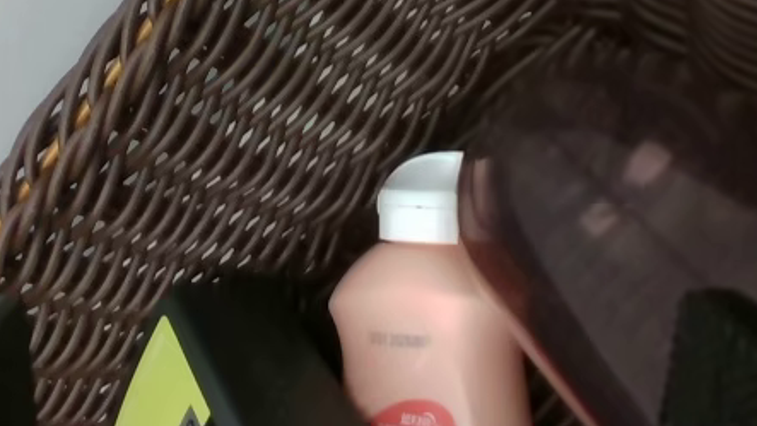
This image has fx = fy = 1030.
(1) Aligning with the small pink bottle. Lateral correction? Vertical correction? Give it in inches. Leave out the unit. Count right and down as positive.
Solution: 0.7, 2.6
(2) If the gripper moves 5.3 inches in the direction it points, is it still short of the small pink bottle, or not?
Solution: nope
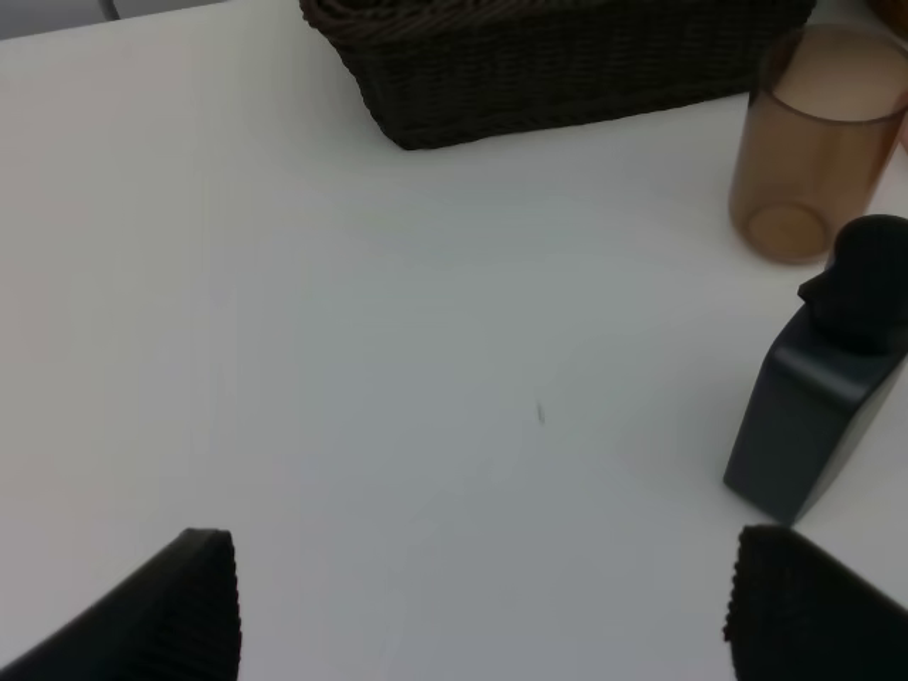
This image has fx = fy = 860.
(3) If the gripper moves 12 inches in the direction it points, is it still short of the dark green pump bottle near x=830, y=413, or not?
Solution: nope
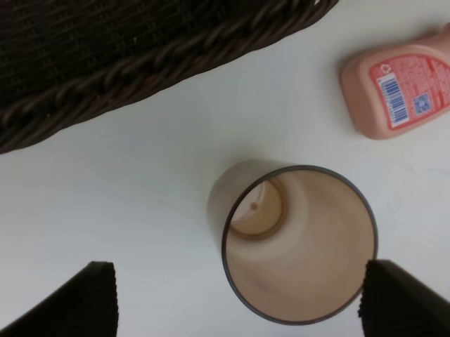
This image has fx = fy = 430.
(4) If the gripper moves 3.5 inches in the direction it points, is it still short of the pink bottle near x=398, y=87, or not?
Solution: yep
